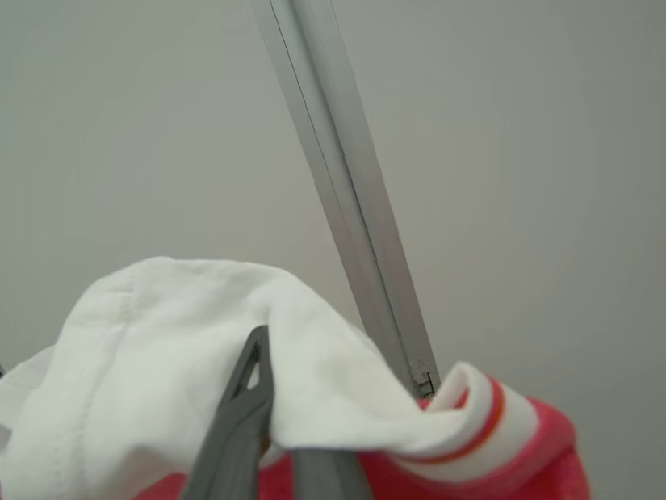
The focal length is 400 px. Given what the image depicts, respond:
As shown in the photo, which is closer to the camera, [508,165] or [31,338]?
[508,165]

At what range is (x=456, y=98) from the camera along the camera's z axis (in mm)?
381

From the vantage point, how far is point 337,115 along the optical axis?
0.41 metres

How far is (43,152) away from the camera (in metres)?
0.55

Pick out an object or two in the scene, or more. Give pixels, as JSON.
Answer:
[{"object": "white sleeve", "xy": [134, 355]}]

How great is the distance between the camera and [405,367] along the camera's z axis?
0.48m

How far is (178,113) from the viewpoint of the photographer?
1.520 ft

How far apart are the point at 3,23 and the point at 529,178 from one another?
0.66m

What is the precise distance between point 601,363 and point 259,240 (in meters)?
0.37

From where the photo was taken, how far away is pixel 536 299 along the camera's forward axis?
16.16 inches

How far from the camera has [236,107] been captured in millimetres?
442

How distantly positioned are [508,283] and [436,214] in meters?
0.10

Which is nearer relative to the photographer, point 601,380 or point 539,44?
point 539,44

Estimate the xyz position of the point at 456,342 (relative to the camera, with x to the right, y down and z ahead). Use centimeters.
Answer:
(13.4, 10.3, 45.3)

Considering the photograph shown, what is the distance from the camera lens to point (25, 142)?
0.56 m

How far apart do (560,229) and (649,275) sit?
7.9 centimetres

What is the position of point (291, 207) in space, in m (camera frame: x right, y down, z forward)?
(-0.048, -0.048, 0.462)
